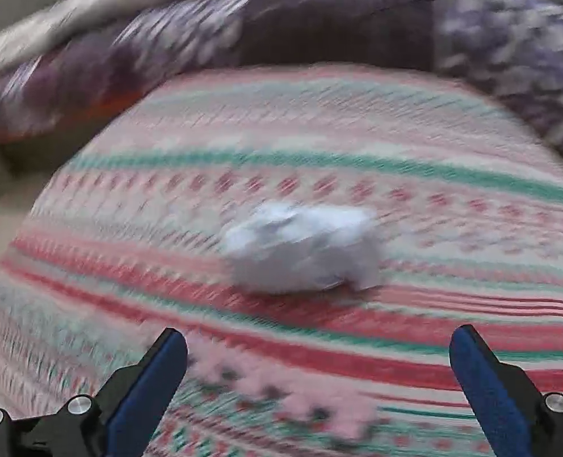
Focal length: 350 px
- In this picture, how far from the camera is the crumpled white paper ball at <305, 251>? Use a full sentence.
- The distance from the camera to the crumpled white paper ball at <305, 251> is 0.191 m.
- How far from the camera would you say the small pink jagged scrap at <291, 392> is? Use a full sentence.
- The distance from the camera to the small pink jagged scrap at <291, 392> is 0.176 m.
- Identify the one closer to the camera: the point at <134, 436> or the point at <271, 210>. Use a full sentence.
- Between the point at <134, 436> and the point at <271, 210>, the lens is nearest to the point at <134, 436>.
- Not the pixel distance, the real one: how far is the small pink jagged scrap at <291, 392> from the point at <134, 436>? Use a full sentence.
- The 3D distance between the small pink jagged scrap at <291, 392> and the point at <134, 436> comes to 0.120 m.
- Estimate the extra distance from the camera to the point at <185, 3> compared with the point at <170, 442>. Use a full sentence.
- Behind the point at <170, 442>, at a greater camera distance, sits the point at <185, 3>, by 0.325 m.
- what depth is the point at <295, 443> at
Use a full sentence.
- The camera is separated from the point at <295, 443> by 0.158 m.
